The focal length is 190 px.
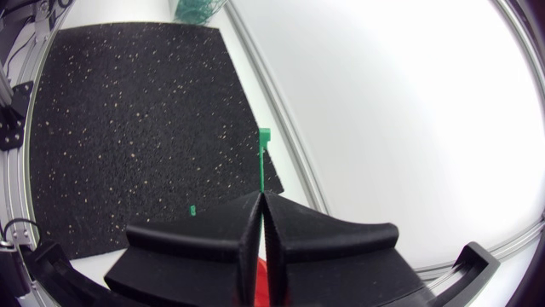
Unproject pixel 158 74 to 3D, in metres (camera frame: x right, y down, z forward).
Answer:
(-0.260, -0.170, 0.405)

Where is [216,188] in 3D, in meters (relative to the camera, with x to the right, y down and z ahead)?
(-0.101, 0.093, 0.392)

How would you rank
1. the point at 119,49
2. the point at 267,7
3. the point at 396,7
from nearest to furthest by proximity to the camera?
the point at 396,7
the point at 119,49
the point at 267,7

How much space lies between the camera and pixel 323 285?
0.097 ft

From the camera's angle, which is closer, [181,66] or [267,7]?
[181,66]

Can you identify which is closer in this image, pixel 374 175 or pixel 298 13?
pixel 374 175

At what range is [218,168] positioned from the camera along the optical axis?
0.412 metres

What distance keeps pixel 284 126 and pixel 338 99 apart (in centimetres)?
17.9

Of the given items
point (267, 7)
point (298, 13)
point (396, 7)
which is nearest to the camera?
point (396, 7)

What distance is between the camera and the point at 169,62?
1.424 feet

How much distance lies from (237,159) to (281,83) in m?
0.312

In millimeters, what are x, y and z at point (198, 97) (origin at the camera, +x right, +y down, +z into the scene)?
(-163, -114, 451)

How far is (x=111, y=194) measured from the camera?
0.852 feet

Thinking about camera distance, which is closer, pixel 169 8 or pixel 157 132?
pixel 157 132

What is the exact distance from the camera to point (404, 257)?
353mm

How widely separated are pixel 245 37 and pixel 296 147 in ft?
1.476

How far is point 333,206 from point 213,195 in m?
0.355

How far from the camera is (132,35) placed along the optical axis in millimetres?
388

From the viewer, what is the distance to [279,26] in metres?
0.569

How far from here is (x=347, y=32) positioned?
40.9 cm

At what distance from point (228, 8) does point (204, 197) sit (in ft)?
2.539

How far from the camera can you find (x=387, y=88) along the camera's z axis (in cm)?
36.7

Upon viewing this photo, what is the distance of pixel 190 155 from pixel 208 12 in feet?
1.586
